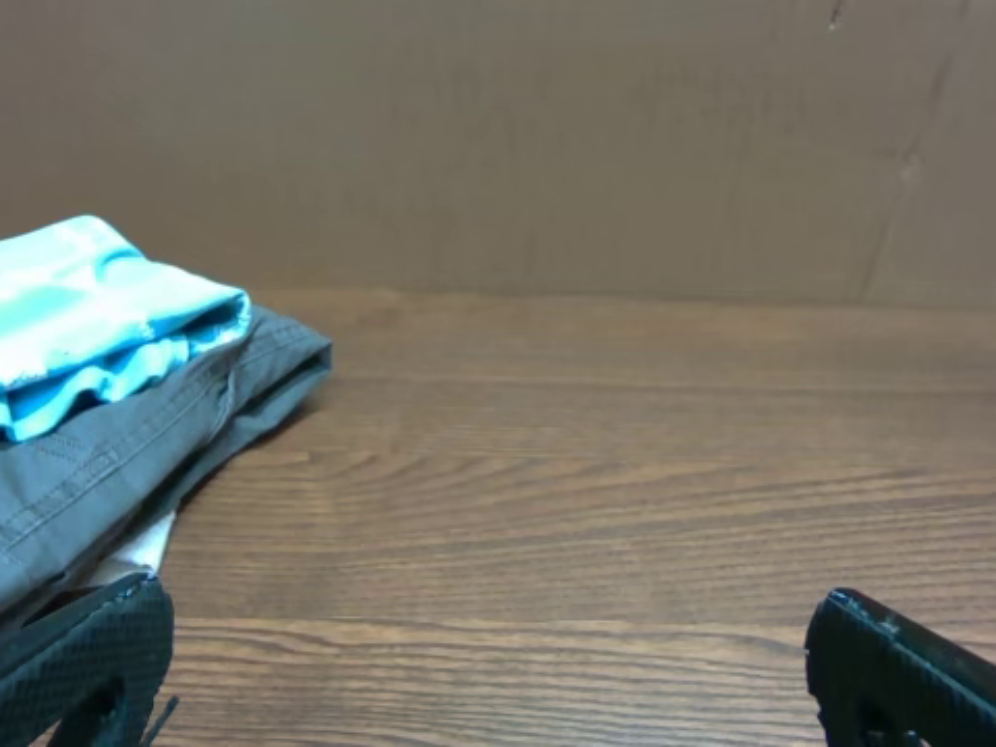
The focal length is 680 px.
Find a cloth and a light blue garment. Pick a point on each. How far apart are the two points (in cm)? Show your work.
Cloth: at (11, 528), depth ≈ 25.4 cm
Light blue garment: at (40, 320), depth ≈ 33.1 cm
Gap in the image plane ≈ 9.5 cm
Depth gap = 33.1 − 25.4 = 7.7 cm
Total distance = √(gap in the image plane² + depth gap²) = √(9.5² + 7.7²) = 12.2 cm
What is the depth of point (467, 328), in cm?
55.2
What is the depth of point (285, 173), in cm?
55.6
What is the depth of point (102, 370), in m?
0.315
